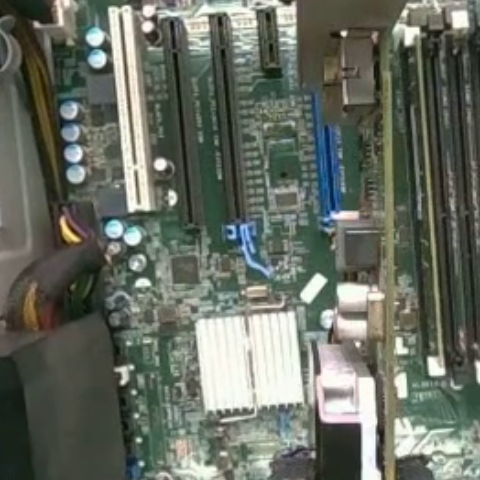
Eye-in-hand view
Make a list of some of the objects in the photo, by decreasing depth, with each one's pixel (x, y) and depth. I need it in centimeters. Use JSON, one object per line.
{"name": "silver heatsink", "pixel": [248, 363], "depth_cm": 32.1}
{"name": "blue PCIe slot", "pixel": [327, 136], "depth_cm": 31.5}
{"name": "black PCIe slot", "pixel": [453, 352], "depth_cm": 31.5}
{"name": "black PCIe slot", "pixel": [224, 81], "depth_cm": 31.3}
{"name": "black PCIe slot", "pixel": [180, 94], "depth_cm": 31.3}
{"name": "black RAM slot", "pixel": [266, 17], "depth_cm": 31.0}
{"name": "black PCIe slot", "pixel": [413, 125], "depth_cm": 30.7}
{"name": "white PCI slot", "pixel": [127, 43], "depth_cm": 30.0}
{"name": "black cable bundle", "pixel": [35, 299], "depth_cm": 25.2}

